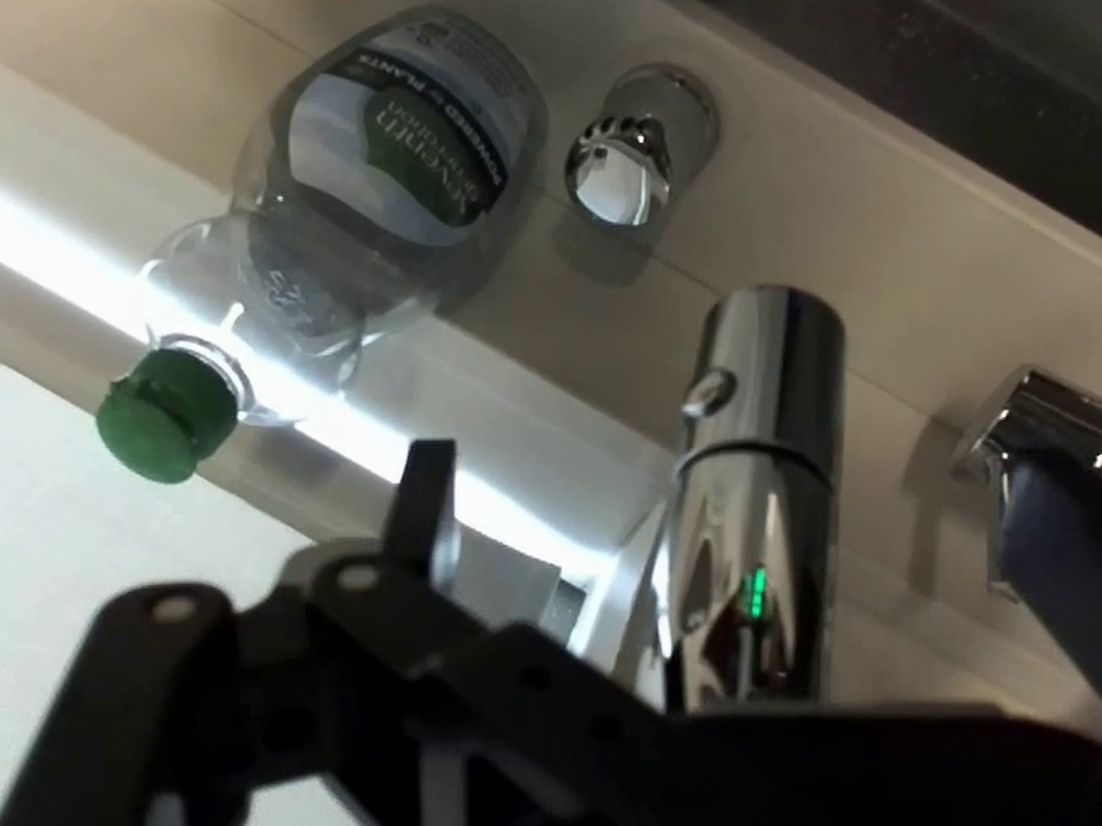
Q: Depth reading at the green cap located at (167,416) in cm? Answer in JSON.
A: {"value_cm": 25.2}
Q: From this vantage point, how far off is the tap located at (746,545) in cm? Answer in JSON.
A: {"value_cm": 15.7}
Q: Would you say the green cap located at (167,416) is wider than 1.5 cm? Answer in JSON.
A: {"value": true}
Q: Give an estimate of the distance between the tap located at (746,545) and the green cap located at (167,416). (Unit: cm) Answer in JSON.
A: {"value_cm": 15.7}
